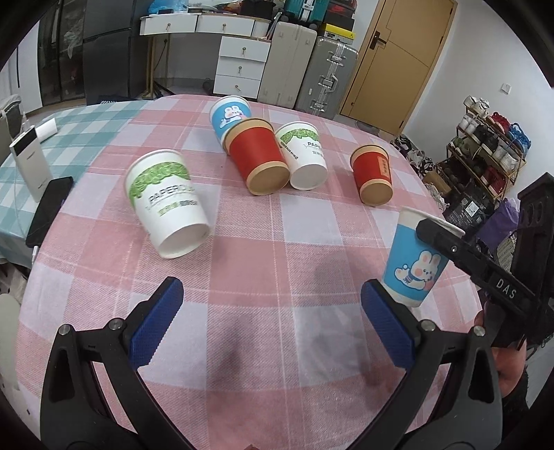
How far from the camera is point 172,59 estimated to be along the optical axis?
4.679 ft

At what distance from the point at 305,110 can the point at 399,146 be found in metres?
1.240

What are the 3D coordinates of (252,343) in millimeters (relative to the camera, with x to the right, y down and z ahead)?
(-16, 105, 155)

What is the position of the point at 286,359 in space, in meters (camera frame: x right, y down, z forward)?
(0.013, 0.120, 0.152)

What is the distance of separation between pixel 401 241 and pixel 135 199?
0.238 metres

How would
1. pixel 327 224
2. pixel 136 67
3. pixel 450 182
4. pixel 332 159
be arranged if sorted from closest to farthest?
pixel 327 224, pixel 332 159, pixel 136 67, pixel 450 182

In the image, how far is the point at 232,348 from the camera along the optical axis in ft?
0.486

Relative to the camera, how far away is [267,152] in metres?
0.241

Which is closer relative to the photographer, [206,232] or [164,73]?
[206,232]

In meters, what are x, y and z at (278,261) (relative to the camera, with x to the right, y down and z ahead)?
(0.007, 0.045, 0.214)

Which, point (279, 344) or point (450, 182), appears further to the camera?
point (450, 182)

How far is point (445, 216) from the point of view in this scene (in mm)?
1171

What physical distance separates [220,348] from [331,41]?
175.3 cm

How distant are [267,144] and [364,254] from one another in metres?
0.181

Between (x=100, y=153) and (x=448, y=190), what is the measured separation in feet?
6.465

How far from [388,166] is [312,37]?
1.417m

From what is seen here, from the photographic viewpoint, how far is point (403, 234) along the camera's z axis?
0.524 feet

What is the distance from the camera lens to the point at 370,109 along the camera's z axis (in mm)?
2007

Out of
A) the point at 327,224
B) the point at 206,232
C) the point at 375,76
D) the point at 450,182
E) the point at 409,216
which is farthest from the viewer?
the point at 375,76

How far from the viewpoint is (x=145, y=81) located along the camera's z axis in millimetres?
1350

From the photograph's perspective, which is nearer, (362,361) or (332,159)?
(362,361)

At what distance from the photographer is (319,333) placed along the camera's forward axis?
17.2 cm

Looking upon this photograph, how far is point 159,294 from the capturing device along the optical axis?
0.286 ft
